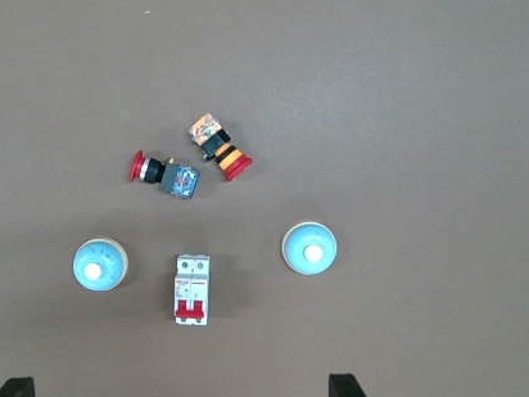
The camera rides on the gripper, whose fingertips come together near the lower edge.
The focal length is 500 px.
<question>gripper has to go left to reach the red-capped push button at (x=167, y=174)?</question>
<answer>Yes.</answer>
<question>how much further does the gripper need to advance to be level with the orange-and-red switch at (x=220, y=148)</question>
<answer>42.0 cm.</answer>
<question>Measure the gap from the fingertips to the white circuit breaker at (x=190, y=289).</question>
<answer>38.5 cm.</answer>
<question>For alignment with the orange-and-red switch at (x=220, y=148), how should the TCP move across and up or down in its own frame?</question>
<answer>2.1 cm right; 7.5 cm up.</answer>
<question>What's the distance from my viewpoint to the red-capped push button at (x=167, y=174)?</question>
<answer>57.1 cm.</answer>
